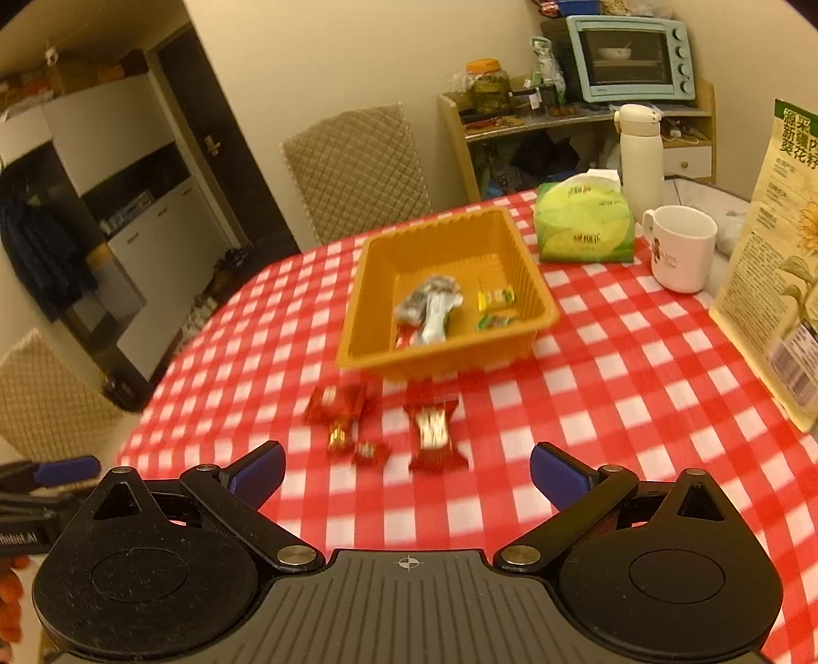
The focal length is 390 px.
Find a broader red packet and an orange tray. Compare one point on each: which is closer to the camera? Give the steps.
Broader red packet: pixel (438, 455), depth ≈ 31.2 cm
Orange tray: pixel (481, 250), depth ≈ 53.1 cm
Comparison: 31.2 < 53.1
Answer: broader red packet
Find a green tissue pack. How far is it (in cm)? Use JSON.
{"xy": [583, 220], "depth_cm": 41.2}
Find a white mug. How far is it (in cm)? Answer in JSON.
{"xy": [685, 261], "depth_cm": 32.8}
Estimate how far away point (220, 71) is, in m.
1.000
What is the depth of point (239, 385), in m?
0.502
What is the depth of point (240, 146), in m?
2.349
